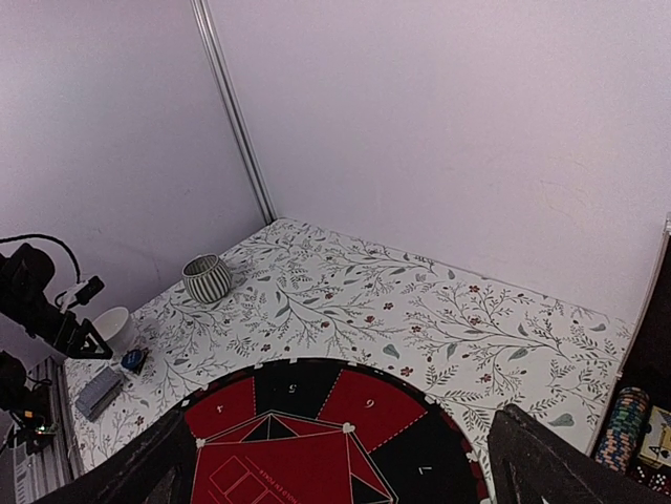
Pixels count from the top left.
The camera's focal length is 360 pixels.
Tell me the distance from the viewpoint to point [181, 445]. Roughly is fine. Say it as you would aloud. nine centimetres
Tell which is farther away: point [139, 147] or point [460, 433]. point [139, 147]
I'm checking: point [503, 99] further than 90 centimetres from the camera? no
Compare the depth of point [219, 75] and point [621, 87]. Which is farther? point [219, 75]
